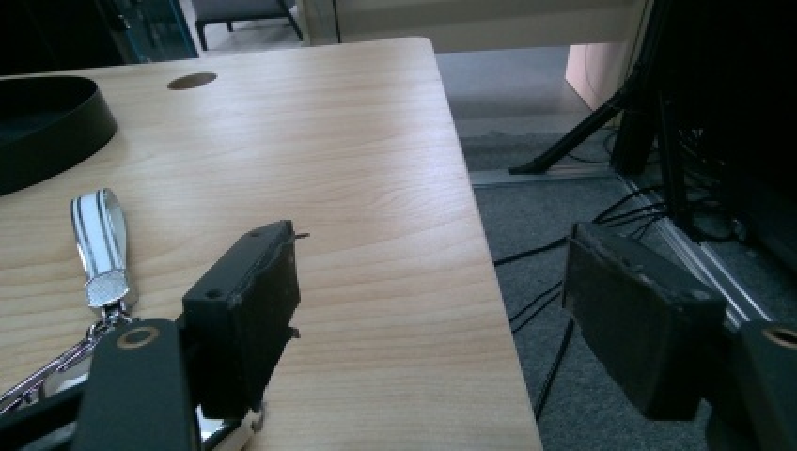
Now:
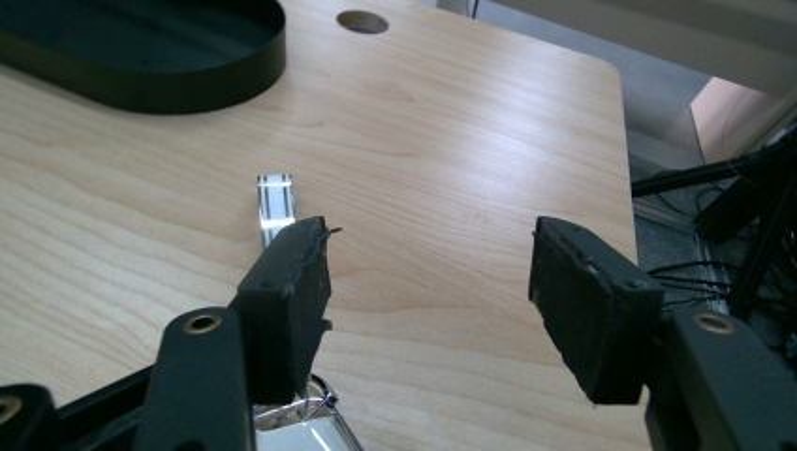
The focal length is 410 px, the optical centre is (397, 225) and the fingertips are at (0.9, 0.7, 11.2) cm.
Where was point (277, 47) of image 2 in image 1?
[96, 107]
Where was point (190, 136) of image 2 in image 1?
[15, 205]
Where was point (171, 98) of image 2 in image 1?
out of view
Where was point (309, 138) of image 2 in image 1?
[141, 168]
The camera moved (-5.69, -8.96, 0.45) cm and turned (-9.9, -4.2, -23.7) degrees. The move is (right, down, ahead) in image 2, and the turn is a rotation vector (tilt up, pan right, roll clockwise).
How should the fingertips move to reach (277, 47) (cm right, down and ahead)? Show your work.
In image 1: (96, 107)
Lens distortion: small
Corrected for the turn = (96, 107) rotated by (9.9, 4.2, 23.7) degrees = (204, -79)
Shift in y = -79 − 47 = -126 px
Pixels from centre = -79 − 225 = -304 px
Depth = (focal length × move down − pixels from centre × move ahead) / shift = (410 × (-8.96) − (-304) × 0.45) / (-126) = (-3673.6 − (-136.8)) / (-126) = -3536.8 / (-126) = 28.1 cm
Right of the camera = (x − centre x) × depth / focal length = (277 − 397) × 28.1 / 410 = -8.2 cm
Down from the camera = (y − centre y) × depth / focal length = (47 − 225) × 28.1 / 410 = -12.2 cm
From the fingertips = (right, down, depth) − fingertips = (-8.2, -12.2, 28.1) − (0.9, 0.7, 11.2) = (-9.1, -12.9, 16.9) cm
Between the fingers? no
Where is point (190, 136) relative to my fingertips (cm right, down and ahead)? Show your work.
In image 1: (15, 205)
Lens distortion: small
Corrected for the turn = (15, 205) rotated by (9.9, 4.2, 23.7) degrees = (102, -9)
Shift in y = -9 − 136 = -145 px
Pixels from centre = -9 − 225 = -234 px
Depth = (focal length × move down − pixels from centre × move ahead) / shift = (410 × (-8.96) − (-234) × 0.45) / (-145) = (-3673.6 − (-105.3)) / (-145) = -3568.3 / (-145) = 24.6 cm
Right of the camera = (x − centre x) × depth / focal length = (190 − 397) × 24.6 / 410 = -12.4 cm
Down from the camera = (y − centre y) × depth / focal length = (136 − 225) × 24.6 / 410 = -5.3 cm
From the fingertips = (right, down, depth) − fingertips = (-12.4, -5.3, 24.6) − (0.9, 0.7, 11.2) = (-13.3, -6.0, 13.4) cm
Between the fingers? no
